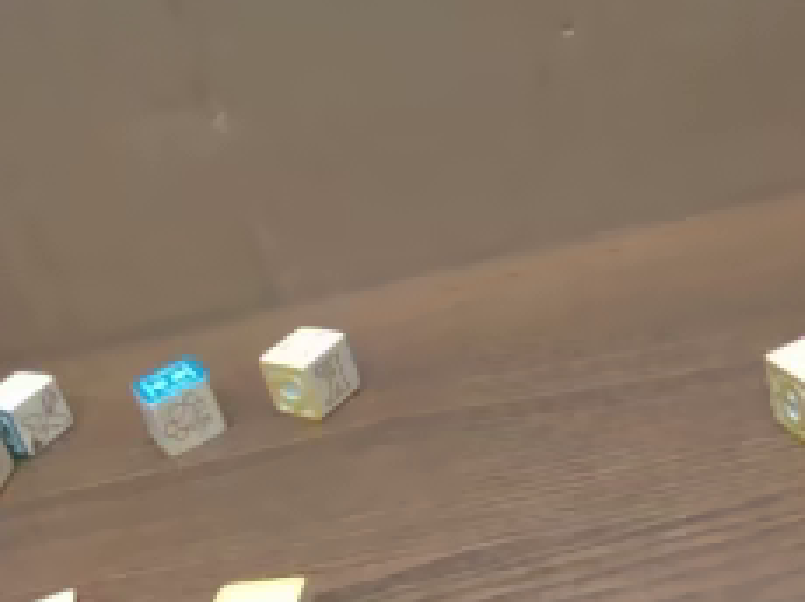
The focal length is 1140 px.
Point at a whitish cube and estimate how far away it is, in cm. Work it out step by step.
Location: (309, 372)
Edge pixels: (270, 393), (349, 353)
Size in the image = √((349 − 270)² + (393 − 353)²) = 89 px
Real size ≈ 4.1 cm
Depth = focal length × real size ÷ size in the image = 1140 × 4.1 ÷ 89 = 52.5 cm
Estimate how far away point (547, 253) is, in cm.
62.1
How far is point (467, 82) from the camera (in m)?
0.593
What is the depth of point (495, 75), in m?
0.591
